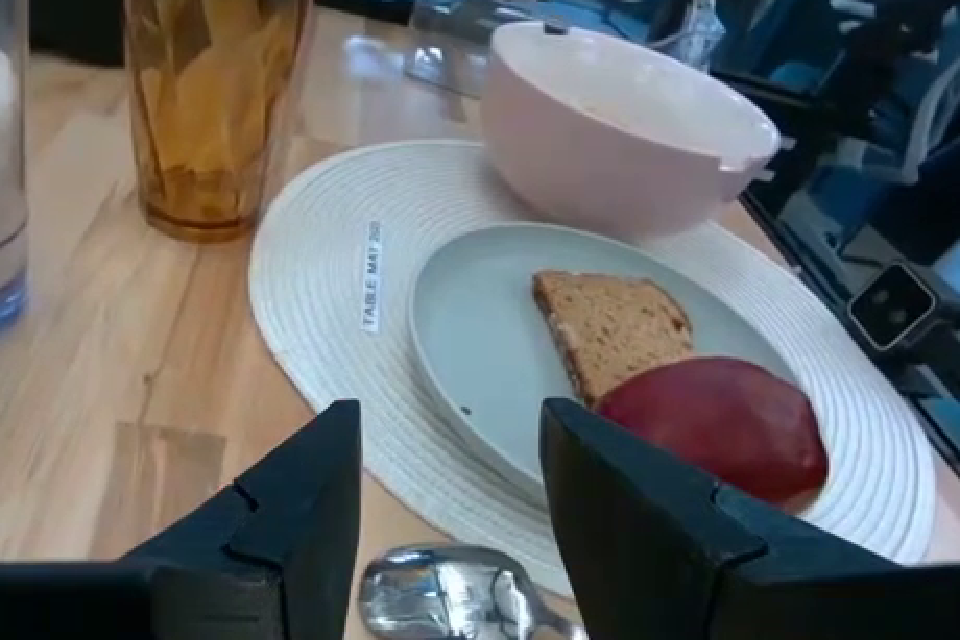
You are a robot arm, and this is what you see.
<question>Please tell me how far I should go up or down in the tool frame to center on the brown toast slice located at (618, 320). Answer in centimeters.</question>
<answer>The TCP, moving up or down in the gripper's frame to center on the brown toast slice located at (618, 320), needs to go 6.6 cm down.</answer>
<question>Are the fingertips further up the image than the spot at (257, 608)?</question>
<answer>Yes.</answer>
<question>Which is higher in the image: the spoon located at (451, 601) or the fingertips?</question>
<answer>In the image, the fingertips appear higher than the spoon located at (451, 601).</answer>
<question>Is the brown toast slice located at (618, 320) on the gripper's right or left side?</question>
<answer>Relative to the end effector, the brown toast slice located at (618, 320) falls on the right.</answer>
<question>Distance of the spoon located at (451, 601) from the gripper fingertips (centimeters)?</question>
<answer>The gap between the jaw tips and the spoon located at (451, 601) is about 13.8 cm.</answer>
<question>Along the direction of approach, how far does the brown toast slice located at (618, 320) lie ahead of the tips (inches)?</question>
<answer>Ignoring sideways offset, the brown toast slice located at (618, 320) is ahead of the fingertips along the gripper's pointing direction by 8.9 in.</answer>
